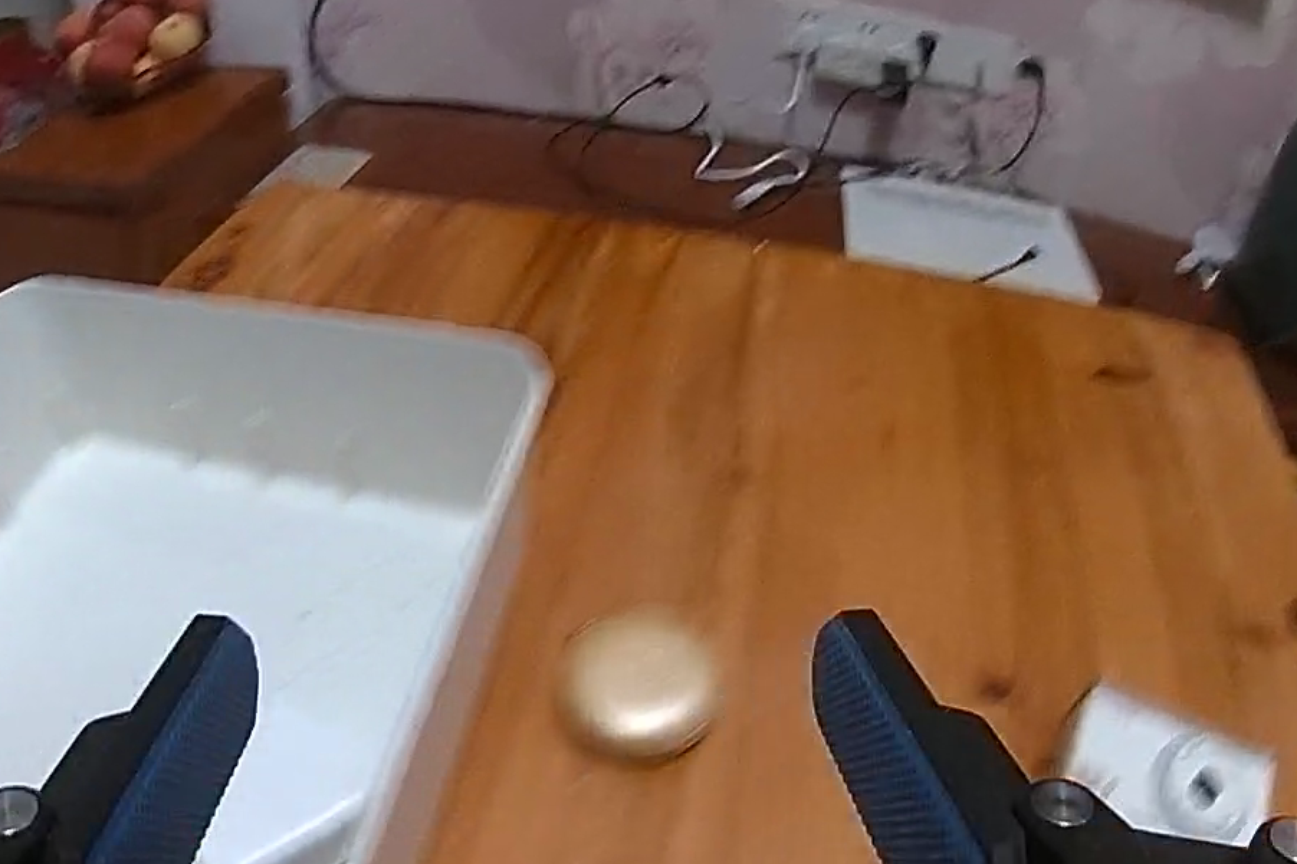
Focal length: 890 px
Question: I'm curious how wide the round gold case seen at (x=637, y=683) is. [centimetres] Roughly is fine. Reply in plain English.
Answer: The width of the round gold case seen at (x=637, y=683) is 5 centimetres.

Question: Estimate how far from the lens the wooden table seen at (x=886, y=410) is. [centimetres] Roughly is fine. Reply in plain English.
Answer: The range from the camera to the wooden table seen at (x=886, y=410) is 41 centimetres.

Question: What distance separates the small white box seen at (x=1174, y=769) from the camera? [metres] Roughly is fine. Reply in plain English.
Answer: In this image, the depth of the small white box seen at (x=1174, y=769) is roughly 0.23 metres.

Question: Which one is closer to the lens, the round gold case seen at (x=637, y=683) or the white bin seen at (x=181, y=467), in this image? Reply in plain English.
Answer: Of the round gold case seen at (x=637, y=683) and the white bin seen at (x=181, y=467), the shallower in depth is the round gold case.

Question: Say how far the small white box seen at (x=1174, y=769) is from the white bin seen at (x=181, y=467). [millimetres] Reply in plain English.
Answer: As the crow flies, the small white box seen at (x=1174, y=769) to the white bin seen at (x=181, y=467) is 417 millimetres.

